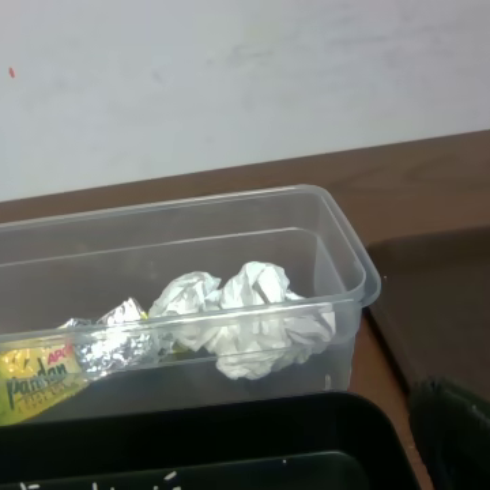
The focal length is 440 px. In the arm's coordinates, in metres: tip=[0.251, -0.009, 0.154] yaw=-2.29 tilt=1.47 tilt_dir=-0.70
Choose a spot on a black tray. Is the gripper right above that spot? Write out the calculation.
Black tray: at (195, 429)
Where the gripper would land: below the picture
Gap right in the picture ≈ -0.017 m
Gap up in the picture ≈ 0.092 m
Picture right, in the arm's axes = (cos(yaw), sin(yaw)) = (cos(-2.29), sin(-2.29)) = (-0.659, -0.752)
Picture up, in the arm's axes = (-sin(yaw), cos(yaw)) = (0.752, -0.659)
Move = gap right × picture right + gap up × picture up = -0.017 × (-0.659, -0.752) + 0.092 × (0.752, -0.659) = (0.080, -0.048) m
New position = tip + move = (0.251, -0.009) + (0.080, -0.048) = (0.331, -0.057) m
Length of the move = √(0.080² + (-0.048)²) = 0.093 m
Lined up (within 0.02 m)? 0.093 ≥ 0.02, so no
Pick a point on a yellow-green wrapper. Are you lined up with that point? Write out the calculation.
Yellow-green wrapper: at (31, 374)
Where the gripper would land: below the picture
Gap right in the picture ≈ -0.102 m
Gap up in the picture ≈ 0.102 m
Picture right, in the arm's axes = (cos(yaw), sin(yaw)) = (cos(-2.29), sin(-2.29)) = (-0.659, -0.752)
Picture up, in the arm's axes = (-sin(yaw), cos(yaw)) = (0.752, -0.659)
Move = gap right × picture right + gap up × picture up = -0.102 × (-0.659, -0.752) + 0.102 × (0.752, -0.659) = (0.144, 0.009) m
New position = tip + move = (0.251, -0.009) + (0.144, 0.009) = (0.395, 0.000) m
Length of the move = √(0.144² + 0.009²) = 0.144 m
Lined up (within 0.02 m)? 0.144 ≥ 0.02, so no
